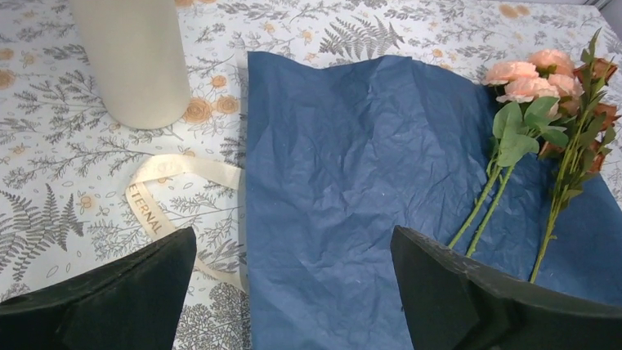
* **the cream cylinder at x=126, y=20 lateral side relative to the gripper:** left
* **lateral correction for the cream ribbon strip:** left by 0.141 m
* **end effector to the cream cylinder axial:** 0.207 m
